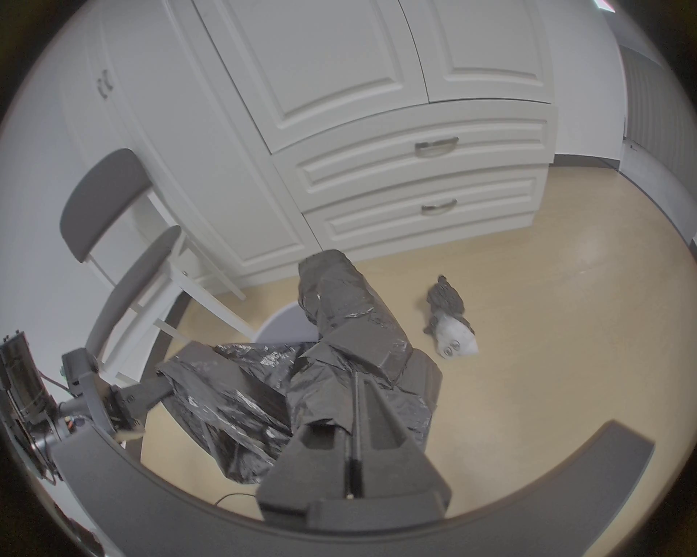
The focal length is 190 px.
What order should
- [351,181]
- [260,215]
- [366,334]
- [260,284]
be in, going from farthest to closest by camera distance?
1. [260,284]
2. [260,215]
3. [351,181]
4. [366,334]

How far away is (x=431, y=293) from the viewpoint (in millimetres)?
388

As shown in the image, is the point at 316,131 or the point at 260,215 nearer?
the point at 316,131

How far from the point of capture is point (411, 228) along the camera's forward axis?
1.896 feet

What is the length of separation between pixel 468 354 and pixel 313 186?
21.27 inches

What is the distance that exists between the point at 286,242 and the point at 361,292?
0.56 m

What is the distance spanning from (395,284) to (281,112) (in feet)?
1.84

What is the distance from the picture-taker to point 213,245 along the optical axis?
631 millimetres

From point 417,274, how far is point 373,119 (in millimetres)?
450

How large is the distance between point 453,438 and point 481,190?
0.64 meters

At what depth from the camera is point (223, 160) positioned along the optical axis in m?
0.40

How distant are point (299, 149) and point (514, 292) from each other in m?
0.69

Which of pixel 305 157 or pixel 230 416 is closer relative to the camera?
pixel 230 416

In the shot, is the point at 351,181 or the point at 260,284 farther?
the point at 260,284

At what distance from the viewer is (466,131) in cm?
33.2

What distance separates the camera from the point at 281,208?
0.53 m

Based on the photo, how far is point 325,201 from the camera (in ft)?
1.66

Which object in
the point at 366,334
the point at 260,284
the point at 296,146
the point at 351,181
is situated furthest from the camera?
the point at 260,284

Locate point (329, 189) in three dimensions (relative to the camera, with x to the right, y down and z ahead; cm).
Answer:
(-5.0, -24.2, 47.5)

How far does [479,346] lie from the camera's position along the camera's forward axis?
0.38 m

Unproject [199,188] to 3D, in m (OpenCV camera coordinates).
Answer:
(-0.466, -0.283, 0.454)

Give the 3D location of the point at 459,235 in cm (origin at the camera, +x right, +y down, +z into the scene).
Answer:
(38.7, -15.5, 59.2)

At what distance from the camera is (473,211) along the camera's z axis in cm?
51.0
